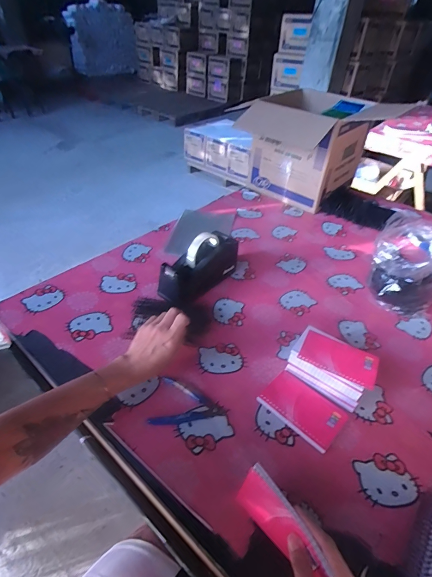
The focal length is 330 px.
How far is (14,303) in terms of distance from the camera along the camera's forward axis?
730 mm

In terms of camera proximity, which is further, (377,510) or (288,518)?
(377,510)

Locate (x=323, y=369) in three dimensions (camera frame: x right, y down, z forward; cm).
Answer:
(18.7, 14.1, 58.4)

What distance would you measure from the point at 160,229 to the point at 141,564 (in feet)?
2.533

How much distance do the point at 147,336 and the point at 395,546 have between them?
1.469ft

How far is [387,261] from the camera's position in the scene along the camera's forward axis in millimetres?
709

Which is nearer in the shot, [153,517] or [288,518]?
[288,518]

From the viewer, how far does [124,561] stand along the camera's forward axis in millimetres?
551

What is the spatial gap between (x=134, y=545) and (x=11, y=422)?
1.147ft

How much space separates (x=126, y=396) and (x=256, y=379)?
0.231 metres

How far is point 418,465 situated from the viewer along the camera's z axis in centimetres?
51.2

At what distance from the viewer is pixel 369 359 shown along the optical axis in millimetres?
594

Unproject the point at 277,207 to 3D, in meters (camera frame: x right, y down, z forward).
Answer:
(0.218, -0.286, 1.182)

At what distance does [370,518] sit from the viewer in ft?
1.488

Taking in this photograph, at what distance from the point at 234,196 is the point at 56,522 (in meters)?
1.318

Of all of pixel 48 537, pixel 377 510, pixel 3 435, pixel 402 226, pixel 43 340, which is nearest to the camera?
pixel 3 435

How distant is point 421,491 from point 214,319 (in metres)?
0.443

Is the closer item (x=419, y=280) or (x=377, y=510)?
(x=377, y=510)

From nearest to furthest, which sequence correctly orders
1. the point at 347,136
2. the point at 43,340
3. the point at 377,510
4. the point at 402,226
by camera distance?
the point at 377,510 < the point at 43,340 < the point at 402,226 < the point at 347,136

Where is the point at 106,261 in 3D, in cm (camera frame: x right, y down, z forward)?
(-28.1, -6.8, 85.7)

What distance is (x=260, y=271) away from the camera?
87.1 cm

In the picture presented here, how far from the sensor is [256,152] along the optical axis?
1168 millimetres

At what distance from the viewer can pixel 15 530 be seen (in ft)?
3.775
